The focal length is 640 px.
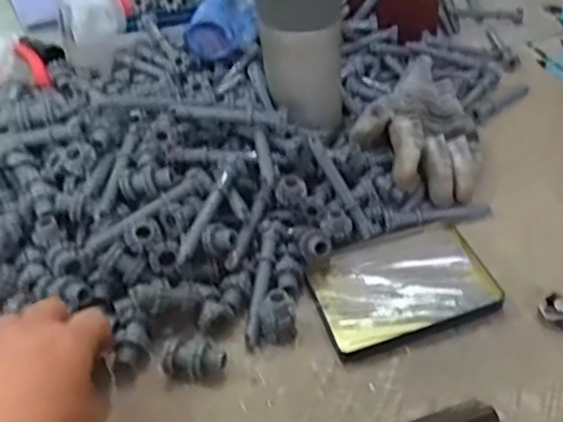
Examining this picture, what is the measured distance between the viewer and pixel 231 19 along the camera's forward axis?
0.681 metres

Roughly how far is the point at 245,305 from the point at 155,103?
19.3 centimetres

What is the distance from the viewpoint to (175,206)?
49.0cm

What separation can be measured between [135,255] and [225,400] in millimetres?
125

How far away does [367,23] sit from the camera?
27.27 inches

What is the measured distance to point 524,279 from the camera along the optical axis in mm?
471

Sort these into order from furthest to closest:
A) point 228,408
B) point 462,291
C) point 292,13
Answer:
1. point 292,13
2. point 462,291
3. point 228,408

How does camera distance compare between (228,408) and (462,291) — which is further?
(462,291)

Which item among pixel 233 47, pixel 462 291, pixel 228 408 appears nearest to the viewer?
pixel 228 408

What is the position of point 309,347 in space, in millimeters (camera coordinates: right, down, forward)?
(21, 93, 445)

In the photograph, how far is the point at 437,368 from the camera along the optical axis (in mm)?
426

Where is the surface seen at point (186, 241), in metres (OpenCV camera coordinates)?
(-0.064, 0.021, 0.472)

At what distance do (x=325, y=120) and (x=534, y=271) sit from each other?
0.742 feet

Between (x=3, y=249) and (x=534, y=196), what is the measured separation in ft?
1.387

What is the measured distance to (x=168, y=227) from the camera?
49.0 centimetres

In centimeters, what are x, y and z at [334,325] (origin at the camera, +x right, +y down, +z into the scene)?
(3.9, 8.1, 45.5)

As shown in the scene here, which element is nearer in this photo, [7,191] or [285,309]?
[285,309]

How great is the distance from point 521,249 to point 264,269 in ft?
0.669

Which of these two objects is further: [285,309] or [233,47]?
[233,47]

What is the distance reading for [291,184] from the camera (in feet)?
1.653

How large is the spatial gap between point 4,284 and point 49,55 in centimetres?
33.2

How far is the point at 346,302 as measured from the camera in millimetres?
471

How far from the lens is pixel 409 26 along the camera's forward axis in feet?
2.311
